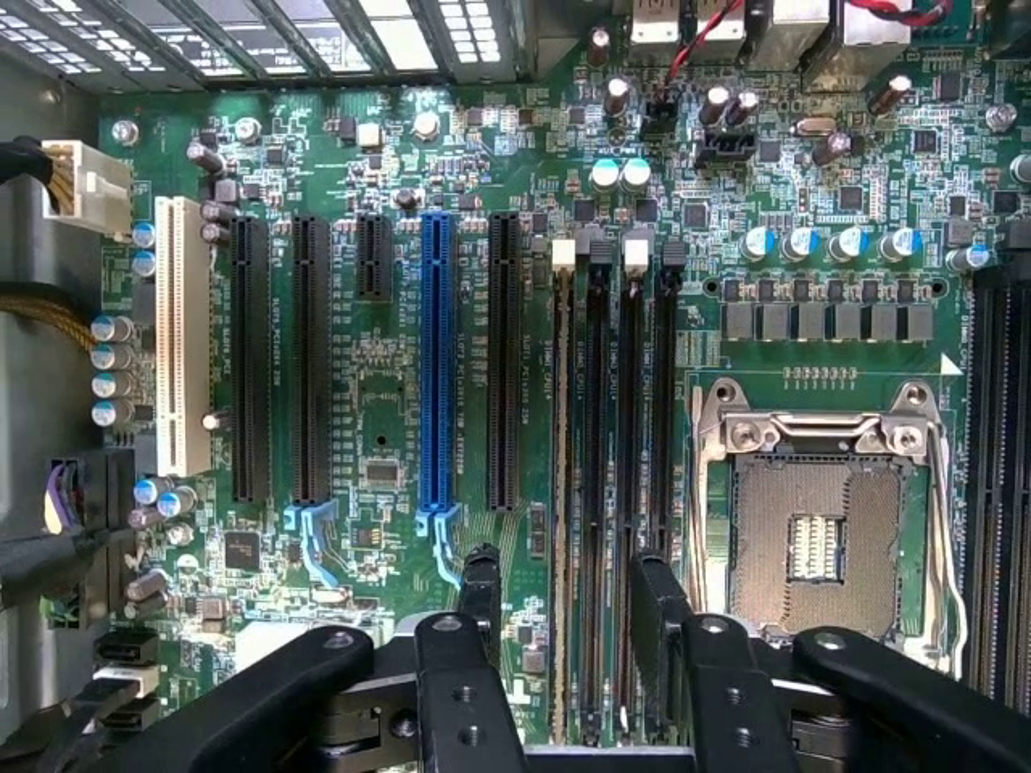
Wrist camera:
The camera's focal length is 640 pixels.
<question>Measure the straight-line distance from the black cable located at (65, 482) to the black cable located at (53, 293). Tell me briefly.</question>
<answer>Around 5.9 cm, point to point.</answer>
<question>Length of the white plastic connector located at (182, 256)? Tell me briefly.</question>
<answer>Estimated 8.5 cm.</answer>
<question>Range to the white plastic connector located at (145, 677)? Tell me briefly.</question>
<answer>20.7 cm from the camera.</answer>
